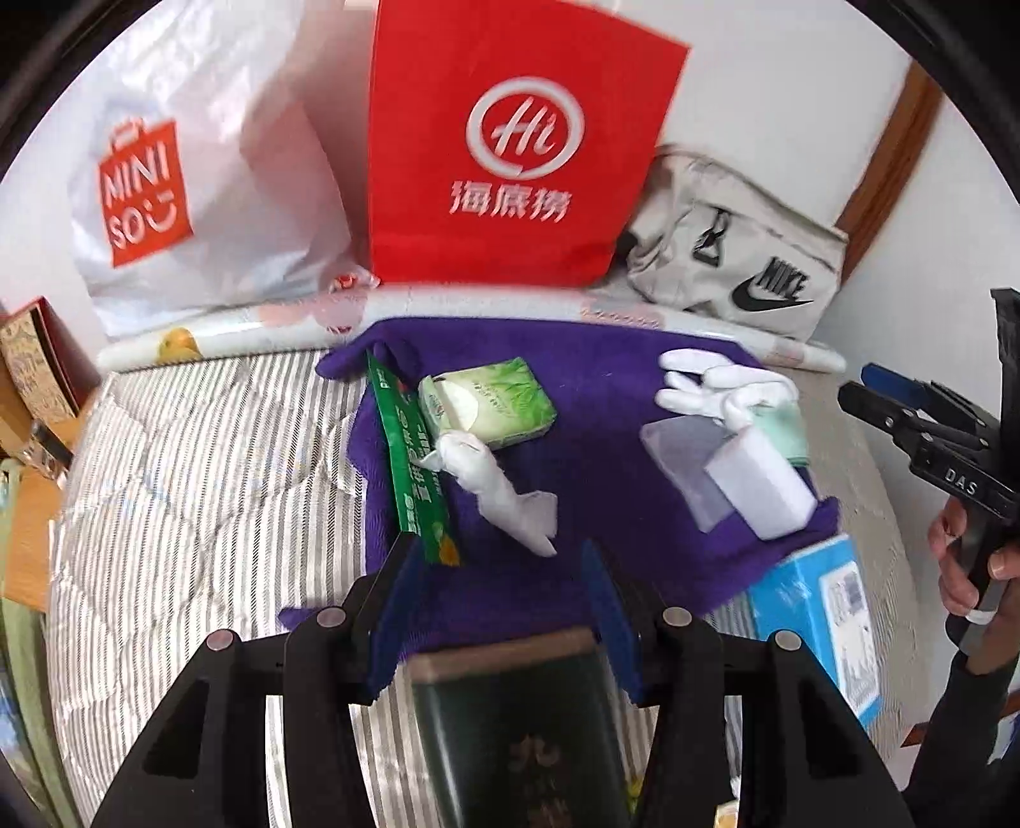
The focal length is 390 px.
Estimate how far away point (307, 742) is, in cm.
4.2
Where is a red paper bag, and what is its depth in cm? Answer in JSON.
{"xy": [510, 141], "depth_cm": 22.5}
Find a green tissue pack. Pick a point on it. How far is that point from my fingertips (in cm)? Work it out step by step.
Where the fingertips would meet: pixel (503, 544), depth ≈ 13.1 cm
Green tissue pack: pixel (487, 404), depth ≈ 23.4 cm
Forward = object depth - fingertip depth = 23.4 - 13.1 = 10.3 cm
Right of the fingertips ≈ -1.0 cm
Down from the fingertips ≈ -5.8 cm
Total distance = √(forward² + right² + down²) = √(10.3² + (-1.0)² + (-5.8)²) = 11.9 cm
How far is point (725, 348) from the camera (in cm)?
32.2
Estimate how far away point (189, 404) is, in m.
0.226
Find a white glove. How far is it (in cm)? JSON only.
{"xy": [503, 490], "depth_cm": 19.7}
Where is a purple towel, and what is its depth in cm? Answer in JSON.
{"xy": [605, 407], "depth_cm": 28.8}
